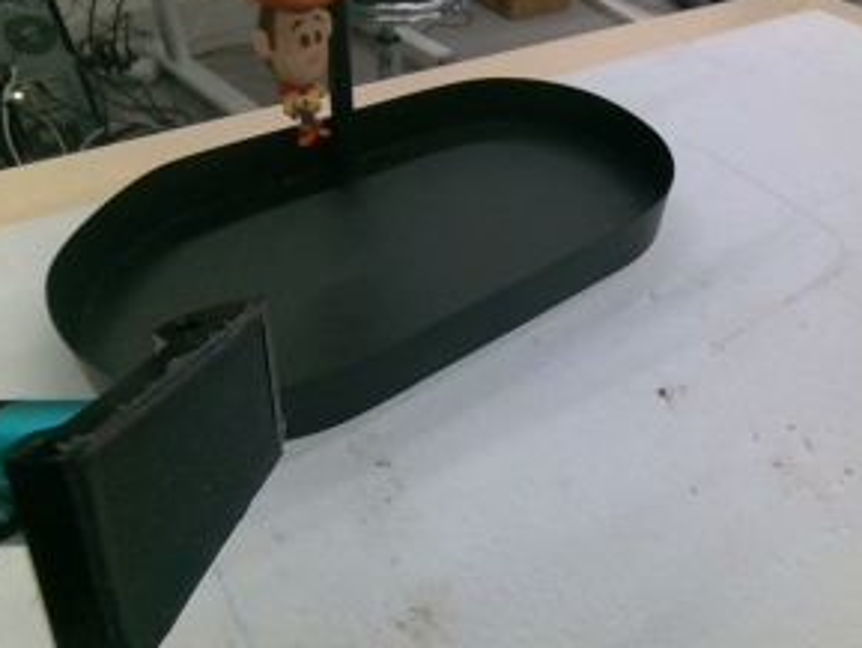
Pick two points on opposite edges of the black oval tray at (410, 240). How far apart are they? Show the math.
Physical size ≈ 28.6 cm
Opposite edges: (72, 346), (673, 170)
Apparent size = √((673 − 72)² + (346 − 170)²) = 626 px
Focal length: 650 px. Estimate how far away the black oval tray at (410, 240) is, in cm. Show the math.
Distance from the camera = focal length × physical size ÷ apparent size = 650 × 28.6 ÷ 626 = 29.7 cm
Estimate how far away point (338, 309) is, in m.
0.28
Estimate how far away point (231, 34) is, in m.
1.92
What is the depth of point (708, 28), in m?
0.57
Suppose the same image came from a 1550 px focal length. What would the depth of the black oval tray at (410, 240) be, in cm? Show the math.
Distance from the camera = focal length × physical size ÷ apparent size = 1550 × 28.6 ÷ 626 = 70.8 cm
